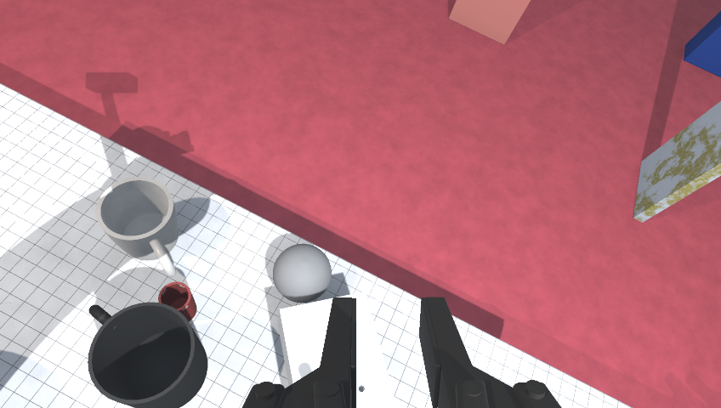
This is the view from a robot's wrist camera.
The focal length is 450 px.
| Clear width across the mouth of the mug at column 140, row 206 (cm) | 6.6 cm |
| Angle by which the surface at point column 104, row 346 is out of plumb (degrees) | 0 degrees |
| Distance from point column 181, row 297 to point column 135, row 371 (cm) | 8.5 cm |
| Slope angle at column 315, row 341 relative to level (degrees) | 0 degrees |
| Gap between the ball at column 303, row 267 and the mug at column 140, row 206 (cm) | 10.2 cm |
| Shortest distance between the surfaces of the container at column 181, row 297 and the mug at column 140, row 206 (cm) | 1.2 cm |
